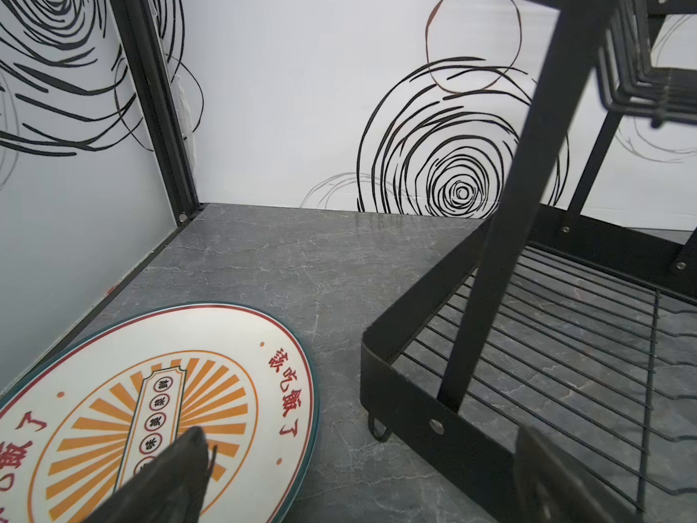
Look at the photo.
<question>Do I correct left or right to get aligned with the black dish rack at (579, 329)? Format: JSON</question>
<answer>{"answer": "right"}</answer>
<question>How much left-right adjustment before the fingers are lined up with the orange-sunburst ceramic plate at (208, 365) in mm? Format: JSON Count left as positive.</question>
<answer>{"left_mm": 117}</answer>
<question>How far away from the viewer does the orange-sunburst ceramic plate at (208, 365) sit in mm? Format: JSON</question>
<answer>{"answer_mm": 254}</answer>
